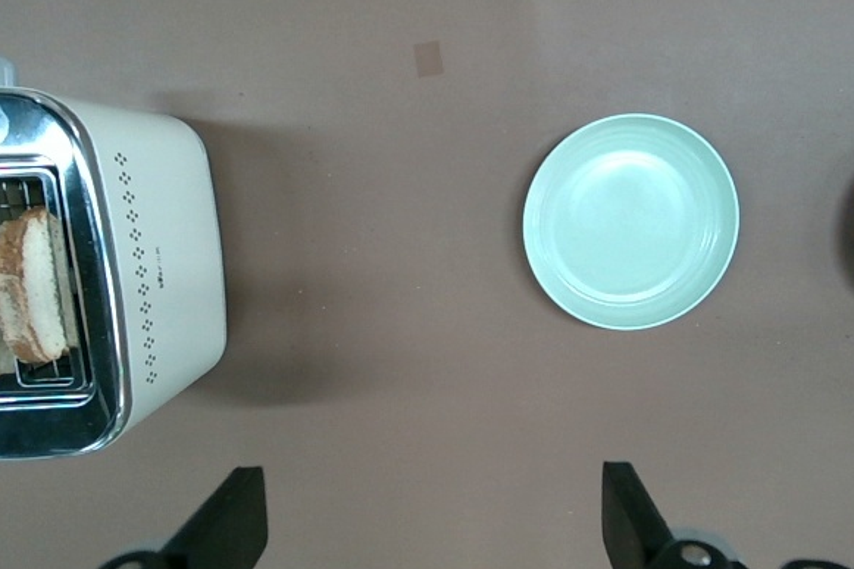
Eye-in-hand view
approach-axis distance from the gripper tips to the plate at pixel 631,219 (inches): 15.0
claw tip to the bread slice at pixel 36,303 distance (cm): 34.3
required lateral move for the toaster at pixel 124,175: left
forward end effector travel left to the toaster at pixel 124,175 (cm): 23.8
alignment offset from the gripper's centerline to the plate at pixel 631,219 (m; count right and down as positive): 0.159, -0.069
